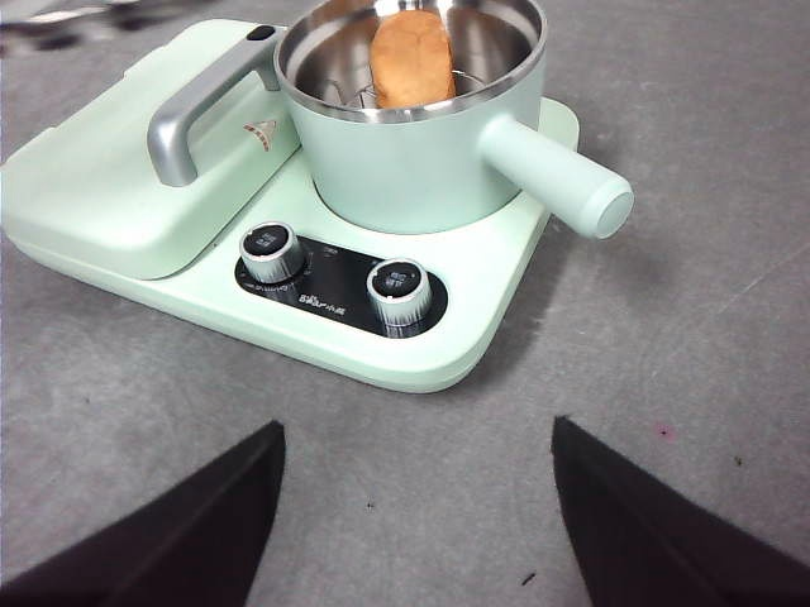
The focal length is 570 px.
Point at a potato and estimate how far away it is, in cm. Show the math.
Location: (411, 57)
Opposite edges: (369, 64), (451, 52)
Apparent size = √((451 - 369)² + (64 - 52)²) = 83 px
True size ≈ 4.9 cm
Depth = focal length · true size / apparent size = 570 · 4.9 / 83 = 33.7 cm
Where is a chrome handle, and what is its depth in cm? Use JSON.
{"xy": [190, 99], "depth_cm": 34.4}
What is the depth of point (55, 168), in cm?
38.3
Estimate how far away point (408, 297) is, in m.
0.296
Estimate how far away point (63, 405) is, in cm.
36.8
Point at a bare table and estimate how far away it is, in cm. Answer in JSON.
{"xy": [709, 381], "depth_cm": 32.6}
